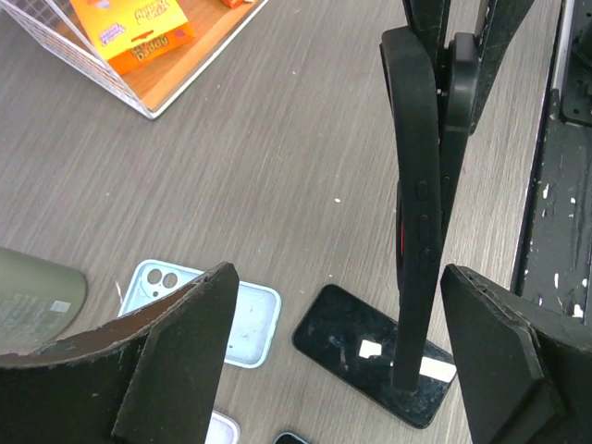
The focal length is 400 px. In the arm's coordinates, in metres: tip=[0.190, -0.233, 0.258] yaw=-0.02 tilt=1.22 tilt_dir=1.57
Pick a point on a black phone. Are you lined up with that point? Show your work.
Black phone: at (346, 333)
Spot straight below the gripper: (362, 330)
Error right in the picture: about -0.015 m
Error up in the picture: about -0.003 m
Picture right, in the arm's axes = (cos(yaw), sin(yaw)) = (cos(-0.02), sin(-0.02)) = (1.000, -0.020)
Picture up, in the arm's axes = (-sin(yaw), cos(yaw)) = (0.020, 1.000)
Move = error right * picture right + error up * picture up = -0.015 * (1.000, -0.020) + (-0.003) * (0.020, 1.000) = (-0.015, -0.003) m
New position = tip + move = (0.190, -0.233) + (-0.015, -0.003) = (0.175, -0.236) m
Length of the move = sqrt((-0.015)^2 + (-0.003)^2) = 0.015 m
Lined up (within 0.02 m)? 0.015 < 0.02, so yes
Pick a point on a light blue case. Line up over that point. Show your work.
Light blue case: at (259, 302)
Spot straight below the gripper: (362, 330)
Error right in the picture: about -0.101 m
Error up in the picture: about 0.027 m
Picture right, in the arm's axes = (cos(yaw), sin(yaw)) = (cos(-0.02), sin(-0.02)) = (1.000, -0.020)
Picture up, in the arm's axes = (-sin(yaw), cos(yaw)) = (0.020, 1.000)
Move = error right * picture right + error up * picture up = -0.101 * (1.000, -0.020) + 0.027 * (0.020, 1.000) = (-0.100, 0.029) m
New position = tip + move = (0.190, -0.233) + (-0.100, 0.029) = (0.090, -0.204) m
Length of the move = sqrt((-0.100)^2 + 0.029^2) = 0.104 m
Lined up before moving (within 0.02 m)? 0.104 >= 0.02, so no
